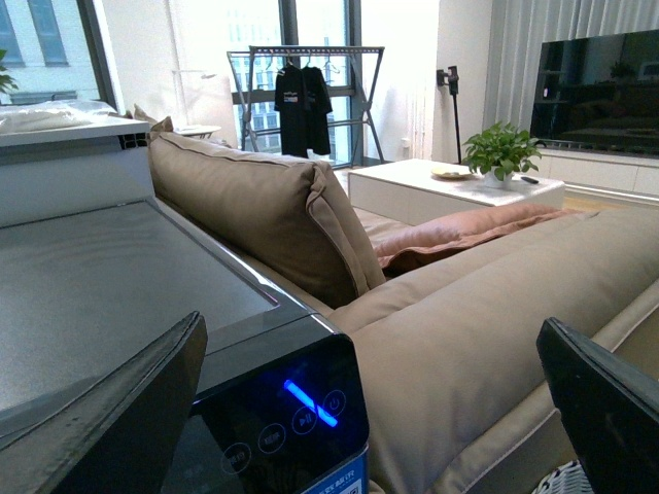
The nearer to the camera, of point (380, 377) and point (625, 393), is point (625, 393).
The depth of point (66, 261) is 0.419 metres.
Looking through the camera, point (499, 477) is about 0.439 metres away.
